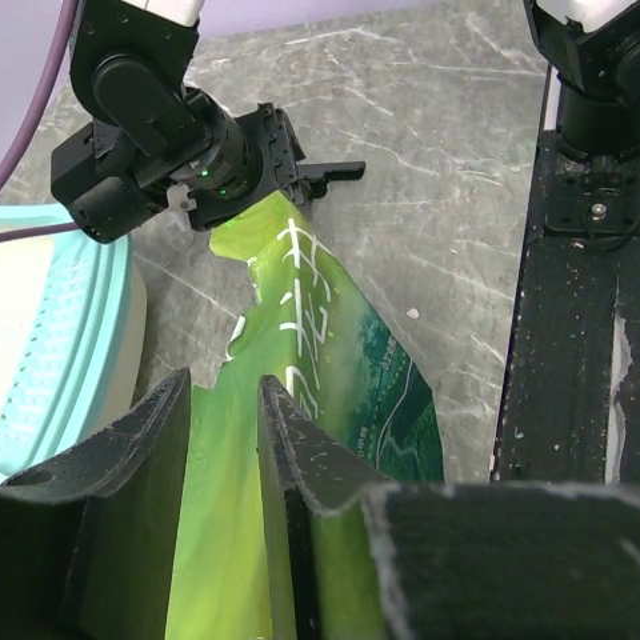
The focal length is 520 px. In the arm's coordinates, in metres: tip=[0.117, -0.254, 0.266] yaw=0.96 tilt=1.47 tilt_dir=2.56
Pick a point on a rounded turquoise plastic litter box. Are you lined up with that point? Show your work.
Rounded turquoise plastic litter box: pixel (76, 372)
Spot straight below the gripper: (366, 547)
Gap right in the image ~ -0.184 m
Gap up in the image ~ 0.113 m
Image right, in the arm's axes = (cos(yaw), sin(yaw)) = (cos(0.96), sin(0.96)) = (0.574, 0.819)
Image up, in the arm's axes = (-sin(yaw), cos(yaw)) = (-0.819, 0.574)
Move = gap right * image right + gap up * image up = -0.184 * (0.574, 0.819) + 0.113 * (-0.819, 0.574) = (-0.198, -0.086) m
Target = tip + move = (0.117, -0.254) + (-0.198, -0.086) = (-0.081, -0.340) m
Length of the move = sqrt((-0.198)**2 + (-0.086)**2) = 0.216 m
Lined up (within 0.02 m)? 0.216 >= 0.02, so no
